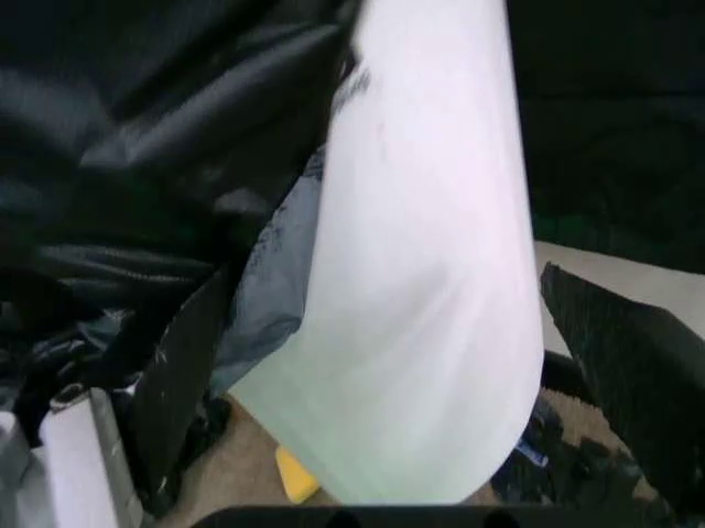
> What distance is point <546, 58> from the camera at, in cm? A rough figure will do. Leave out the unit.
31
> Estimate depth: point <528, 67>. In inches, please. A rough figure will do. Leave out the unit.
13
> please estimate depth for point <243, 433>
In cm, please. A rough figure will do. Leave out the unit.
56
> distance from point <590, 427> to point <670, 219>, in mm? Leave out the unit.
219
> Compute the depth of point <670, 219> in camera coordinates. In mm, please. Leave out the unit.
321
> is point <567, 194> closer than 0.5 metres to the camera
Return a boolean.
True
